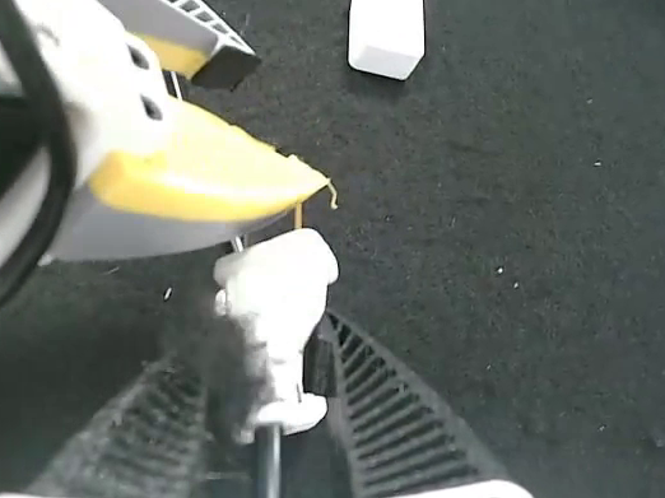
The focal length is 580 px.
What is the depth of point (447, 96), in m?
0.27
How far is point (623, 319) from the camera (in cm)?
25.3
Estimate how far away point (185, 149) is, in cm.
10.0
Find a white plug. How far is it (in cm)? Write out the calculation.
Pixel: (385, 45)
Opposite edges: (349, 13), (423, 15)
Apparent size = √((423 - 349)² + (15 - 13)²) = 74 px
True size ≈ 3.2 cm
Depth = focal length · true size / apparent size = 580 · 3.2 / 74 = 25.1 cm
